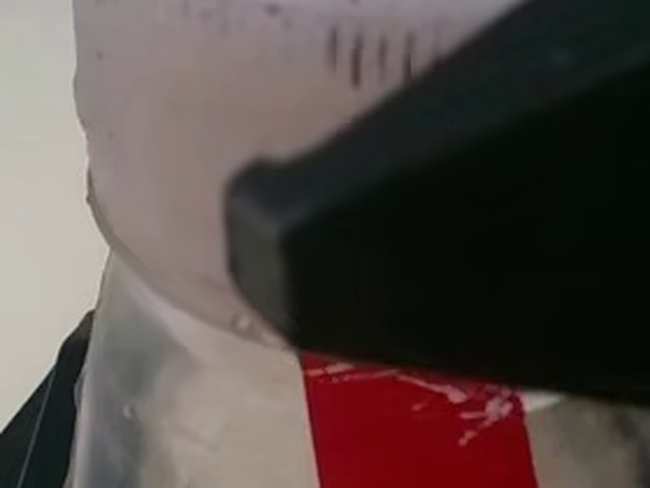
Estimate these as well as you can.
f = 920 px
**Looking at this photo, is pixel x=52, y=391 or pixel x=493, y=56 farther from where the picture was taken?**
pixel x=52, y=391

**Need depth of pixel x=609, y=24 from the camera. Use meters. Leave out the unit.**
0.038

**Checking: how far is pixel x=45, y=433 from my camera right now? Use meters. Leave out the unit.**
0.066

**Depth estimate for pixel x=449, y=270, please. Use meters. Leave out the unit.**
0.049

**Distance, pixel x=423, y=314 to pixel x=493, y=56? Use meters. Leave out the unit.**
0.014

